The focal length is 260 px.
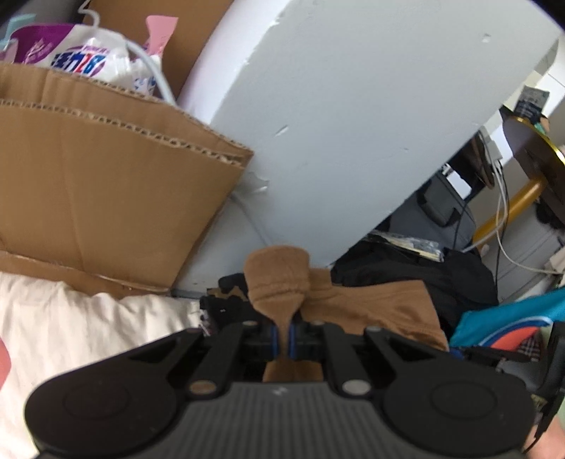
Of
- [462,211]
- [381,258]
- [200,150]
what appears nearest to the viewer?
[200,150]

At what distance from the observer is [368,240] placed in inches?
18.54

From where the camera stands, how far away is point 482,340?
0.235m

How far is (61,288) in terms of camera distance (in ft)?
0.595

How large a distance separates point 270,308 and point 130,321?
0.170 metres

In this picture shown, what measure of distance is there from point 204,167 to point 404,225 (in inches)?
19.56

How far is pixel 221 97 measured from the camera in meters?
0.144

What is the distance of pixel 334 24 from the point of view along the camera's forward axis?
0.113 meters

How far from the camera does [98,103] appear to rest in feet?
0.386

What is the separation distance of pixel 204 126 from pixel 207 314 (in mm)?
146

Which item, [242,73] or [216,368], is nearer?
[216,368]

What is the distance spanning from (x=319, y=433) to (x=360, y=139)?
0.203 metres

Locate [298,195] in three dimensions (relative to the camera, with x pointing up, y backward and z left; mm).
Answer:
(43, -230, -16)

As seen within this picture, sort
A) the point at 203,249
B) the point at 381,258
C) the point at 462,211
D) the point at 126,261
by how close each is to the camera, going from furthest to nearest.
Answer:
the point at 462,211
the point at 381,258
the point at 203,249
the point at 126,261

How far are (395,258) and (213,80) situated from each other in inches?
15.83

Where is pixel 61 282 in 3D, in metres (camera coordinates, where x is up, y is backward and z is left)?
(-0.039, -0.187, 0.219)

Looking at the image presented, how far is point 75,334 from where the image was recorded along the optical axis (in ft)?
0.547

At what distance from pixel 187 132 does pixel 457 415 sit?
17.9cm

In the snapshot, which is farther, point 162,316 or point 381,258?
point 381,258

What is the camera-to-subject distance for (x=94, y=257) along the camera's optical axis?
0.633 ft

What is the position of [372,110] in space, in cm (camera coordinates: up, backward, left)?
(10.1, -17.1, -7.0)

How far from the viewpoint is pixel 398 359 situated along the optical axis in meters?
0.066
